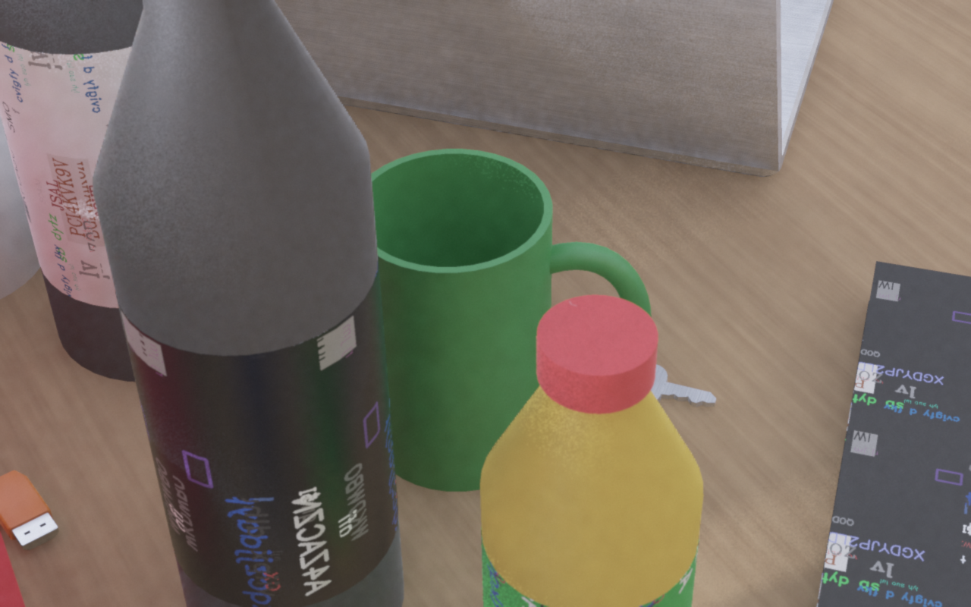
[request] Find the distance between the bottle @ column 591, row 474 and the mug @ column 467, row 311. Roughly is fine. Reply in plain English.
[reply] The distance separating the bottle @ column 591, row 474 and the mug @ column 467, row 311 is roughly 0.15 m.
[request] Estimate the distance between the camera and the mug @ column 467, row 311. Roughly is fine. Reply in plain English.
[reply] The image puts the mug @ column 467, row 311 at a depth of 0.53 m.
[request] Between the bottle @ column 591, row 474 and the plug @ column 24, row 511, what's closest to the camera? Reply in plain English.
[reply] Looking at the bottle @ column 591, row 474 and the plug @ column 24, row 511, the camera sits closer to the bottle.
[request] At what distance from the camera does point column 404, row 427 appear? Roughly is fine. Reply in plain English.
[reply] The distance between the lens and point column 404, row 427 is 0.57 m.
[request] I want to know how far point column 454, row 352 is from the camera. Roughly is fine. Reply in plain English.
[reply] The camera is separated from point column 454, row 352 by 0.54 m.
